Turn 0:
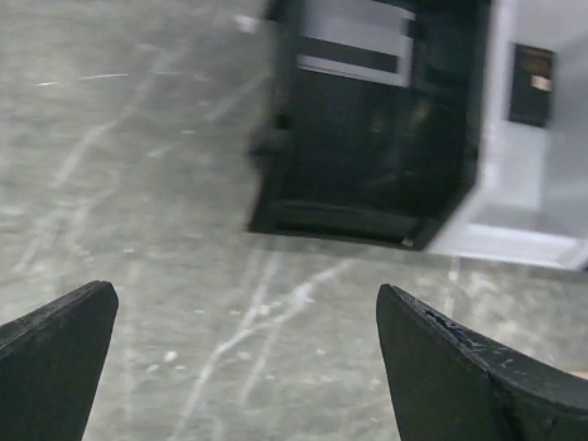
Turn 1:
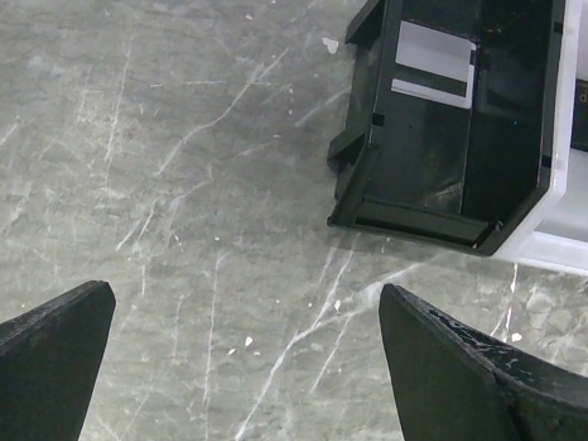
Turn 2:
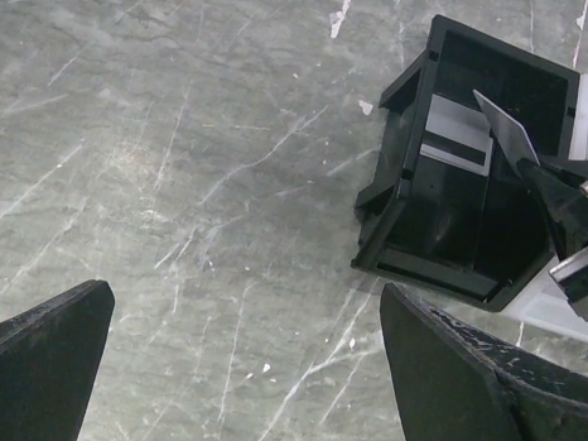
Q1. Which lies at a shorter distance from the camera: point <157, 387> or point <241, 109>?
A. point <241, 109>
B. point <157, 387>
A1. B. point <157, 387>

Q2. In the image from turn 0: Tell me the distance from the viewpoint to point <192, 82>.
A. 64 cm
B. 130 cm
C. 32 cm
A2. C. 32 cm

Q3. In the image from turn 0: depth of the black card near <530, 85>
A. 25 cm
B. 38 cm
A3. B. 38 cm

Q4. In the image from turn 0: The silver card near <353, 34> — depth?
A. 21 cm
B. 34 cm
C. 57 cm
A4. B. 34 cm

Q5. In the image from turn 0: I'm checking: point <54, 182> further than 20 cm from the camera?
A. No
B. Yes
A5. B. Yes

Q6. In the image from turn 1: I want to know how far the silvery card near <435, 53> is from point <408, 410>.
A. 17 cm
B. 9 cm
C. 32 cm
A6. C. 32 cm

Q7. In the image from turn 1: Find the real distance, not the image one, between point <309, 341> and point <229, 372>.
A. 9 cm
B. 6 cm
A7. B. 6 cm

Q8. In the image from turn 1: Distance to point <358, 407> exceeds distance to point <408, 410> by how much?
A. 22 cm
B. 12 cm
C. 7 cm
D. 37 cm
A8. A. 22 cm

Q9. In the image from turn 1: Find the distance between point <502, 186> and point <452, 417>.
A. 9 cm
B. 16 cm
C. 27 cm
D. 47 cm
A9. C. 27 cm

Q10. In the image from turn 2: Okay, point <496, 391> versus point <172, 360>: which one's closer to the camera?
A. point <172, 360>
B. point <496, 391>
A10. B. point <496, 391>

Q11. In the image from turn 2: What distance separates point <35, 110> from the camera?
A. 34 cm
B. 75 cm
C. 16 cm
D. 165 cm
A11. A. 34 cm

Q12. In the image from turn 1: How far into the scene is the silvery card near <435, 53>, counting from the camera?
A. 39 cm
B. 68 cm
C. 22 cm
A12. A. 39 cm

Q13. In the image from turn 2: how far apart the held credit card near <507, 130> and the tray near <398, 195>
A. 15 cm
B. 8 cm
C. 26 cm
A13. B. 8 cm

